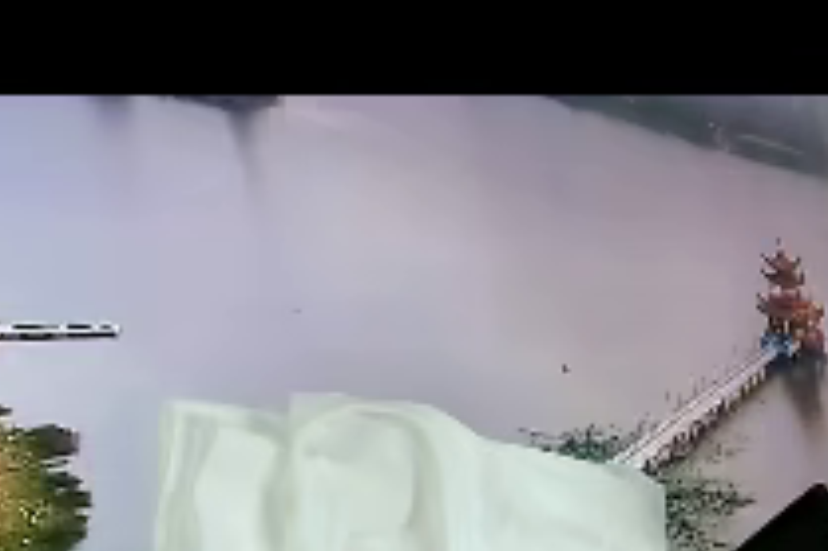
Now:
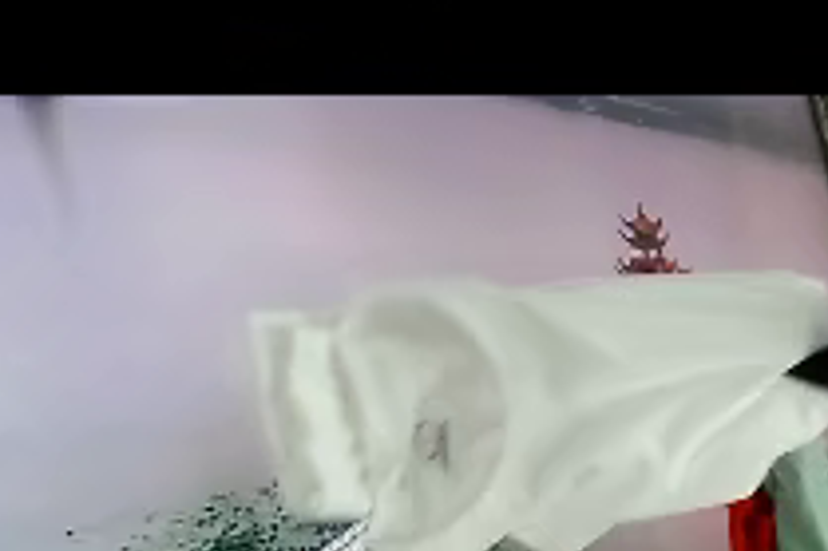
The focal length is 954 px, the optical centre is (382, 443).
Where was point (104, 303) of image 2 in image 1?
[262, 299]
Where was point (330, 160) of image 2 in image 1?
[473, 177]
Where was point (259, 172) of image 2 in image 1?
[407, 185]
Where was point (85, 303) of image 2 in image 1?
[245, 298]
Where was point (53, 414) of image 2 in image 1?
[212, 399]
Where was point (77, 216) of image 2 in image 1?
[242, 216]
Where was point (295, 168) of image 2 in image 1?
[440, 183]
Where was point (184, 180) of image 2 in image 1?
[339, 188]
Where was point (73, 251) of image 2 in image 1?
[237, 249]
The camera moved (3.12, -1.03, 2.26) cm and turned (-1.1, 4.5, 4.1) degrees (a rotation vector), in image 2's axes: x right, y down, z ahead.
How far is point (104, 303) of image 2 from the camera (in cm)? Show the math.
In image 1: (262, 299)
Lens distortion: small
With the camera's turn undone = (262, 299) rotated by (1.1, -4.5, -4.1) degrees = (174, 290)
Shift in x = 174 - 104 = 70 px
Pixels from centre = 174 - 382 = -208 px
Depth = (focal length * move right - pixels from centre * move ahead) / shift = (954 * 3.12 - (-208) * 2.26) / 70 = (2976.48 - (-470.08)) / 70 = 3446.56 / 70 = 49.2 cm
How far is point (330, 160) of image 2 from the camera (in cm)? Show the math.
In image 1: (473, 177)
Lens distortion: small
With the camera's turn undone = (473, 177) rotated by (1.1, -4.5, -4.1) degrees = (378, 155)
Shift in x = 378 - 330 = 48 px
Pixels from centre = 378 - 382 = -4 px
Depth = (focal length * move right - pixels from centre * move ahead) / shift = (954 * 3.12 - (-4) * 2.26) / 48 = (2976.48 - (-9.04)) / 48 = 2985.52 / 48 = 62.2 cm
